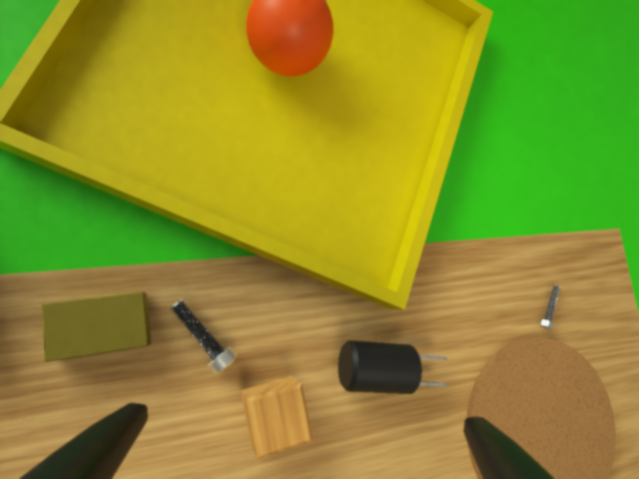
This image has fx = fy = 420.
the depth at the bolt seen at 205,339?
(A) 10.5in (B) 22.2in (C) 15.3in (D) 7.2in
(D) 7.2in
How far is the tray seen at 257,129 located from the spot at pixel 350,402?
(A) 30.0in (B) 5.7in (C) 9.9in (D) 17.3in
(B) 5.7in
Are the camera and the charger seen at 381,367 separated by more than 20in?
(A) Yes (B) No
(B) No
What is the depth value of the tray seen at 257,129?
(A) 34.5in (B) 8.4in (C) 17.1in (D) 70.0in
(B) 8.4in
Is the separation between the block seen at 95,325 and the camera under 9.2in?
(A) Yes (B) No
(A) Yes
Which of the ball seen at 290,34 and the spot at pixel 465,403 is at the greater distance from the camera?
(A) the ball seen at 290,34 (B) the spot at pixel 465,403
(B) the spot at pixel 465,403
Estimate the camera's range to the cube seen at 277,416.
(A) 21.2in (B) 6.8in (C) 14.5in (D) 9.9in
(B) 6.8in
